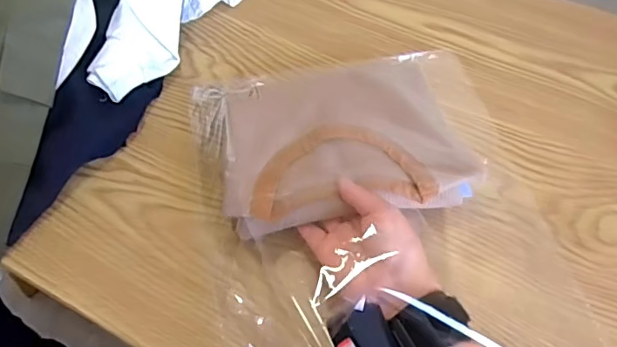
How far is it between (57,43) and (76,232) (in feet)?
0.60

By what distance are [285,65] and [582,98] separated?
0.32 meters

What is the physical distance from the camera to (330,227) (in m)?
0.42

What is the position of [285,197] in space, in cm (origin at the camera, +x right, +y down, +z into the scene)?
(-1.9, 1.9, 40.5)

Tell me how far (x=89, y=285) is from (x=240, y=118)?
193 millimetres

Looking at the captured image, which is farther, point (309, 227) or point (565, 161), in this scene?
point (565, 161)

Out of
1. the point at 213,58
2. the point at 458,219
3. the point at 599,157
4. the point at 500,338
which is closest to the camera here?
the point at 500,338

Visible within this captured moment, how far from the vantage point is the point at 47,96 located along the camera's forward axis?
469 millimetres

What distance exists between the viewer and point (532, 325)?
396mm

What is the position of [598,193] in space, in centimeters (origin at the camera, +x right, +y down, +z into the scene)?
(27.0, 1.8, 46.9)

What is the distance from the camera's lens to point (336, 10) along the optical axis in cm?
62.1

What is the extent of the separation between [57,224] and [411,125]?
33.1cm

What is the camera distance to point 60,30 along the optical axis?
483mm

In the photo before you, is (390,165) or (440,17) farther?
(440,17)

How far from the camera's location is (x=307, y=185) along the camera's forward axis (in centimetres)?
41.2

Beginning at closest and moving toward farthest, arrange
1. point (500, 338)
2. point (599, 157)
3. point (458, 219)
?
point (500, 338) → point (458, 219) → point (599, 157)

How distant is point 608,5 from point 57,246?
6.092 feet

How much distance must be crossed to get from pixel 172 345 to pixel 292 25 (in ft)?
1.26

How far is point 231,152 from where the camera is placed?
1.443ft

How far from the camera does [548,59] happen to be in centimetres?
58.1

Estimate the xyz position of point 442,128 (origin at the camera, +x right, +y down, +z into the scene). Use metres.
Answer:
(0.123, -0.041, 0.463)

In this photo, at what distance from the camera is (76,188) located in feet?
1.55
